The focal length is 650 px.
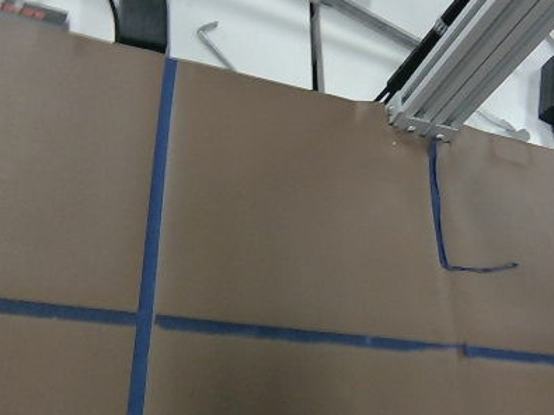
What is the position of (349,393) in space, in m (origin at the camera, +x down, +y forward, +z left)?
(0.134, 0.468, -0.053)

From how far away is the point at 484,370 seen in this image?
1.688ft

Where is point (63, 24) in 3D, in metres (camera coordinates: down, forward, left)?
(-0.168, 0.612, 0.195)

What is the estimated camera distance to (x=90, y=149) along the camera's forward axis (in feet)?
1.620

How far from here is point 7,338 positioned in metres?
0.413

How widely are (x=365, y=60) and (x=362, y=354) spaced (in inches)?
15.36

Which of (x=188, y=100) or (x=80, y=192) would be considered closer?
(x=80, y=192)

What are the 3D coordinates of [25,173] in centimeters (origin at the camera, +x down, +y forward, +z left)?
(-2.4, 46.8, 17.4)

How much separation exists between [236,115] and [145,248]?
148 mm

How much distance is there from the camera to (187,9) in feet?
2.280

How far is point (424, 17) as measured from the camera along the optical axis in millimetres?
837

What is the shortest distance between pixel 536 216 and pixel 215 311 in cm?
34.0

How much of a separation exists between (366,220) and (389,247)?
2.9 cm

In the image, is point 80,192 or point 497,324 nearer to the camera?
point 80,192

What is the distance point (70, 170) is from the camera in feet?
1.577

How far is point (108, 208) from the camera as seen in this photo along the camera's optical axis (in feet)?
1.562

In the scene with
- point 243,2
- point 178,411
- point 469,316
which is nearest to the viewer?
point 178,411

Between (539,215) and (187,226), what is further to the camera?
(539,215)

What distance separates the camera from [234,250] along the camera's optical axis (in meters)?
0.493

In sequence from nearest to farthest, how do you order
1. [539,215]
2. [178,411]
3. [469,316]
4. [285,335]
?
1. [178,411]
2. [285,335]
3. [469,316]
4. [539,215]

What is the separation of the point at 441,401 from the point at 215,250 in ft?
0.677

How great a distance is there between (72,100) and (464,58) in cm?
31.0

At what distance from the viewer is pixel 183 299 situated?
0.461m
